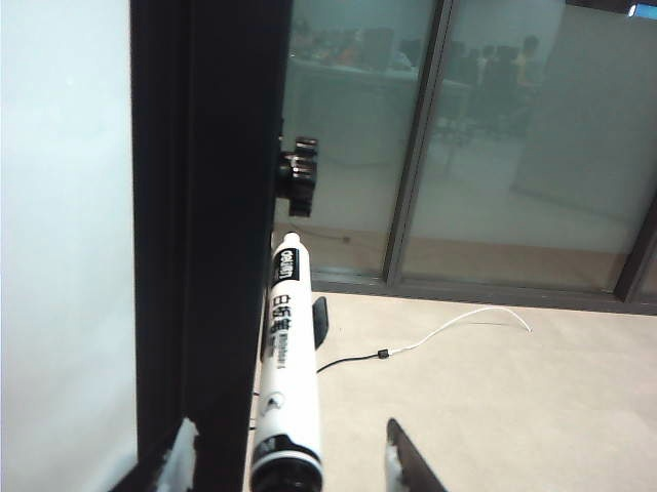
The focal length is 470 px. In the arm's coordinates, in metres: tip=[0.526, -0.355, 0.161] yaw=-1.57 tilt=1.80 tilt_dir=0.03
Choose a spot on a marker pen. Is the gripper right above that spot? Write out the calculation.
Marker pen: pixel (287, 350)
Spot straight below the gripper: (288, 438)
Offset right in the picture: about -0.004 m
Offset up in the picture: about 0.029 m
Picture right, in the arm's axes = (cos(yaw), sin(yaw)) = (cos(-1.57), sin(-1.57)) = (0.001, -1.000)
Picture up, in the arm's axes = (-sin(yaw), cos(yaw)) = (1.000, 0.001)
Move = offset right * picture right + offset up * picture up = -0.004 * (0.001, -1.000) + 0.029 * (1.000, 0.001) = (0.029, 0.004) m
Goal = tip + move = (0.526, -0.355) + (0.029, 0.004) = (0.555, -0.351) m
Distance to move = sqrt(0.029^2 + 0.004^2) = 0.029 m
Lined up (within 0.02 m)? 0.029 >= 0.02, so no
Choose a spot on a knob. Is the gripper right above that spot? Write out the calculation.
Knob: pixel (298, 174)
Spot straight below the gripper: (288, 438)
Offset right in the picture: about -0.008 m, after correcting for the viewing angle (in raw pixels, the point is right of the landing spot)
Offset up in the picture: about 0.039 m
Picture right, in the arm's axes = (cos(yaw), sin(yaw)) = (cos(-1.57), sin(-1.57)) = (0.001, -1.000)
Picture up, in the arm's axes = (-sin(yaw), cos(yaw)) = (1.000, 0.001)
Move = offset right * picture right + offset up * picture up = -0.008 * (0.001, -1.000) + 0.039 * (1.000, 0.001) = (0.039, 0.008) m
Goal = tip + move = (0.526, -0.355) + (0.039, 0.008) = (0.565, -0.347) m
Distance to move = sqrt(0.039^2 + 0.008^2) = 0.040 m
Lined up (within 0.02 m)? 0.040 >= 0.02, so no
